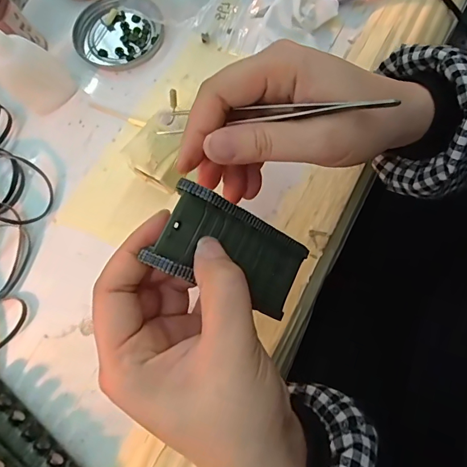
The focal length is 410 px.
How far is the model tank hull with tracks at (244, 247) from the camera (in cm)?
21.4
